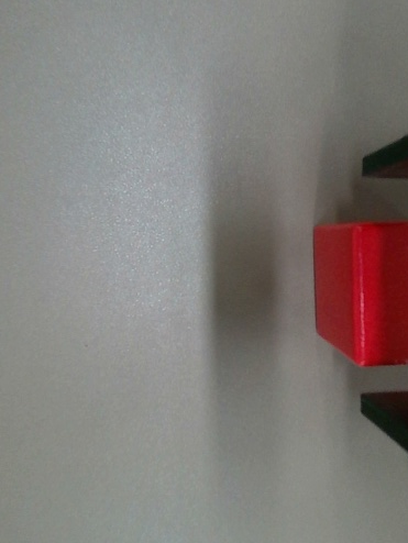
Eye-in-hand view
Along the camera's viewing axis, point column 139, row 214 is 7.3 inches out.
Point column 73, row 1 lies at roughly 7.0 inches from the camera.
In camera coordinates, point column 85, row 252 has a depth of 7.3 inches.
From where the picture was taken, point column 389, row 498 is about 7.7 inches away.
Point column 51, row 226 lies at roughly 7.3 inches from the camera.
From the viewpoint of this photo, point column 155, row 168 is 7.3 inches away.
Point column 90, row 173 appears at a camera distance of 7.2 inches.
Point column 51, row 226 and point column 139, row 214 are 1.5 inches apart.
